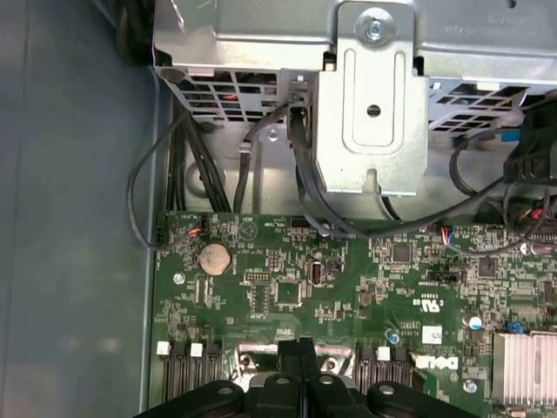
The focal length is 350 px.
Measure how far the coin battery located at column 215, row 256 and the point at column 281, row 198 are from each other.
61 millimetres
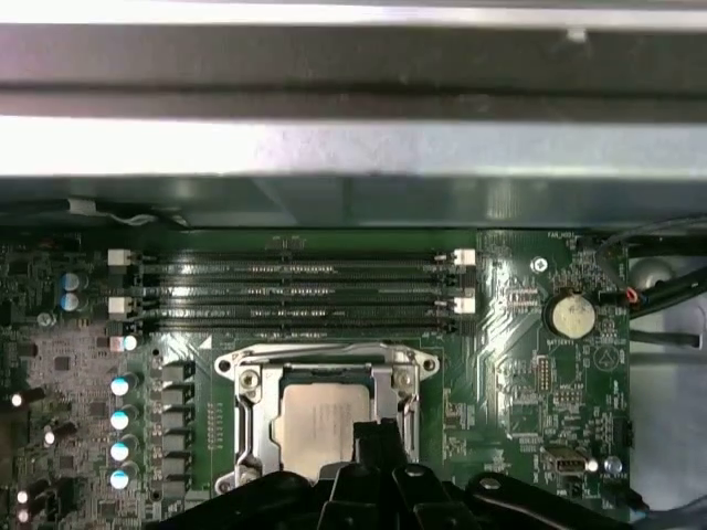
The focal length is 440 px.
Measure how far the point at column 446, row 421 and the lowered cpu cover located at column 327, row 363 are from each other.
62 millimetres
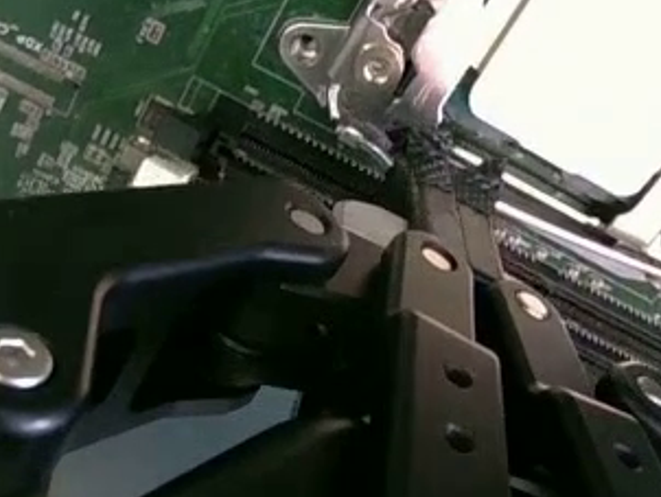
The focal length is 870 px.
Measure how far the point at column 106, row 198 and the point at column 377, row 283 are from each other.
37 millimetres
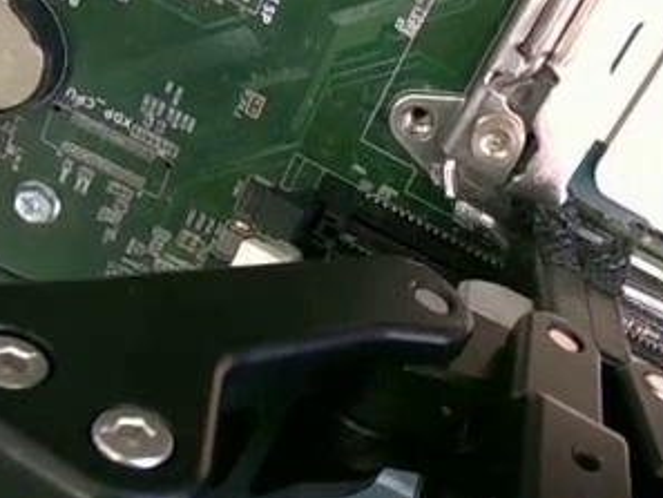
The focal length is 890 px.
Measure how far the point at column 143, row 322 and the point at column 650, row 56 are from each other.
89 millimetres
